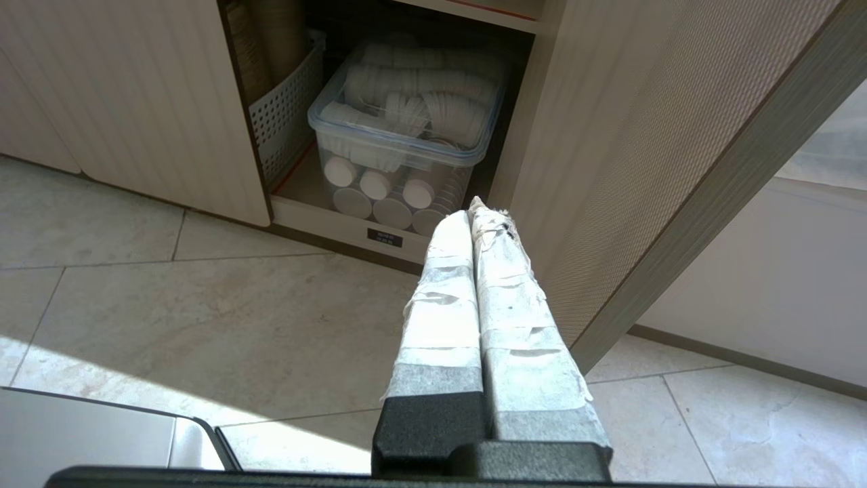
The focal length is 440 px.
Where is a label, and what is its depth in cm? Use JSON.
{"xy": [381, 236], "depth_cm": 84.1}
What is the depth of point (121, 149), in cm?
81.5
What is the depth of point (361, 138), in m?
0.704
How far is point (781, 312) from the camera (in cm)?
71.5
